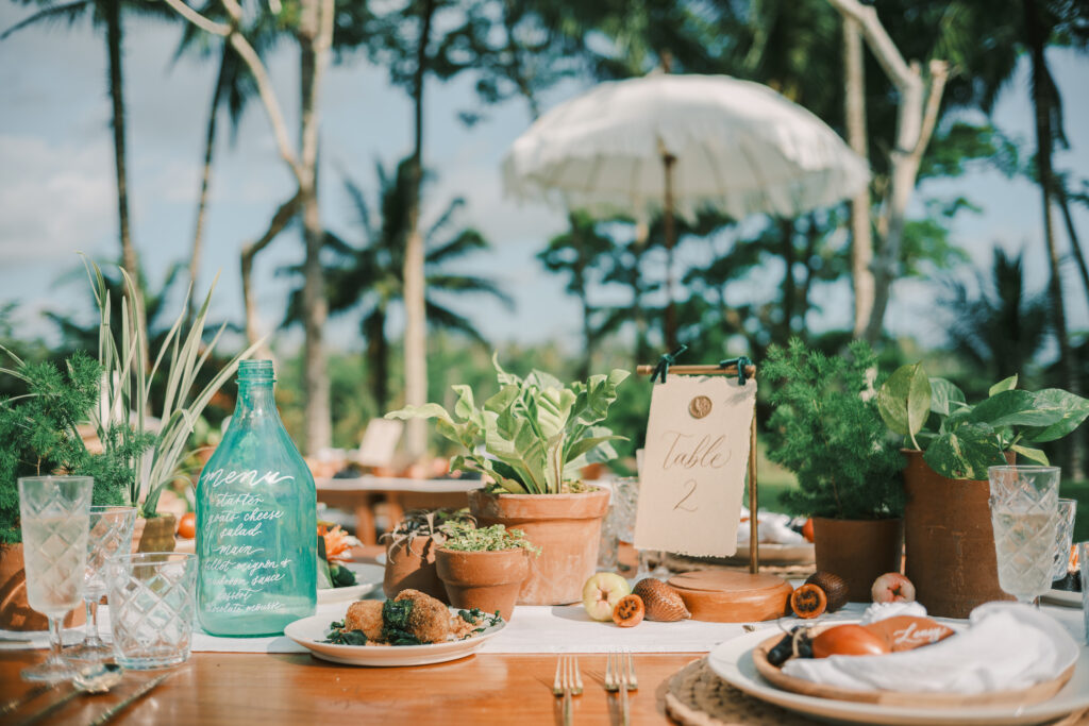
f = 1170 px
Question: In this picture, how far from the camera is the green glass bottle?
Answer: Maybe 138 cm.

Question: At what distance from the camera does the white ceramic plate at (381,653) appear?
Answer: It's roughly 126 cm from the lens.

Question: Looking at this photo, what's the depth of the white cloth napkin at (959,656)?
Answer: It's 105 cm away.

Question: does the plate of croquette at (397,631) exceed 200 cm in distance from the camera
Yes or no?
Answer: No.

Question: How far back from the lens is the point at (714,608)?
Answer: Roughly 146 cm.

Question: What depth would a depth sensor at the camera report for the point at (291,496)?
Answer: Close to 140 cm.

